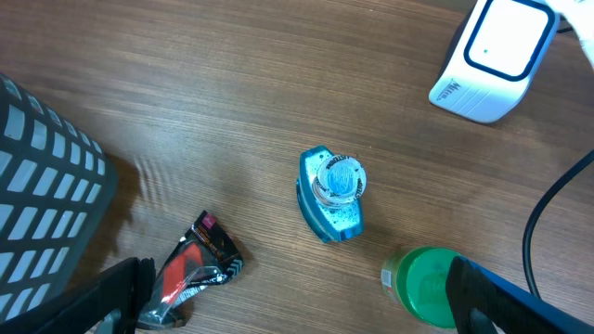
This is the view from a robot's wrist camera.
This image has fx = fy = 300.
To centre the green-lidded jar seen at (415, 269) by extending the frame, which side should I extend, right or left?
right
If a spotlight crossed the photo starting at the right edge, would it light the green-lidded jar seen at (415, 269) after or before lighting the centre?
before
